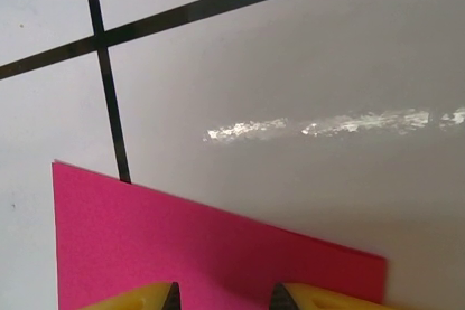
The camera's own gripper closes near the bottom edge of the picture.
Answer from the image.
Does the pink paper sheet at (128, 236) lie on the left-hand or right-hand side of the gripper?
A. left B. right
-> A
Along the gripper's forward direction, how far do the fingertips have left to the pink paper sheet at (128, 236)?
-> 24 millimetres
